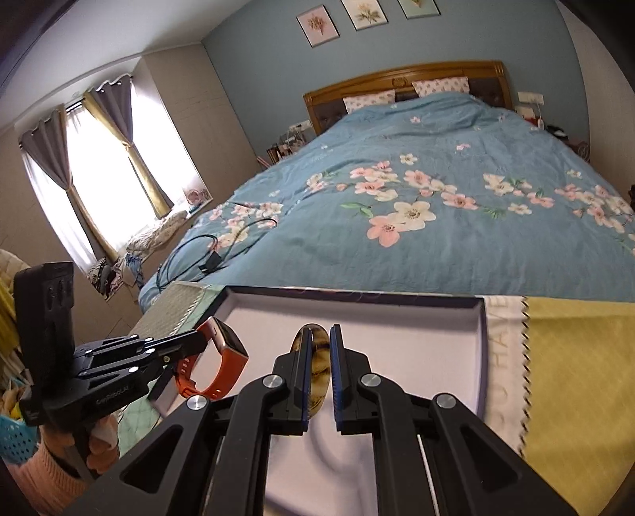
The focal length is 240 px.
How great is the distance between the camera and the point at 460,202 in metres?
0.451

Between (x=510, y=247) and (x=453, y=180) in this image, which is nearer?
(x=510, y=247)

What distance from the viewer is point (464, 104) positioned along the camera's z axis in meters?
1.076

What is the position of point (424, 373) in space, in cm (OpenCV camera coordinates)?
(8.4, 7.8, 16.9)

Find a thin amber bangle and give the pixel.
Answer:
(320, 365)

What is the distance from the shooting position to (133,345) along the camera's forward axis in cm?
15.8

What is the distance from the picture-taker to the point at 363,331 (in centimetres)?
22.1

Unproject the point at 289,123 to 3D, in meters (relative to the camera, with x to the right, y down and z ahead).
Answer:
(-0.307, -1.586, 2.194)

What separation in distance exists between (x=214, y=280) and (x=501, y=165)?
3.011 ft

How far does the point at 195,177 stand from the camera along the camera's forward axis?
2118 millimetres

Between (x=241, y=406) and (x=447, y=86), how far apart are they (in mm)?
1992

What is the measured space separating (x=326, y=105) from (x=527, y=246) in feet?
7.031

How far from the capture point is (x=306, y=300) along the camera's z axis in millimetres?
257

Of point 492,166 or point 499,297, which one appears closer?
point 499,297

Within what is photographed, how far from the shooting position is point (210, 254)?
72.8cm

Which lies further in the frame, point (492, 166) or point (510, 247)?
point (492, 166)

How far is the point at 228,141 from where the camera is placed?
2.291 m

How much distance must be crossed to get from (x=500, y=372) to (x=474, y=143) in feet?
3.218
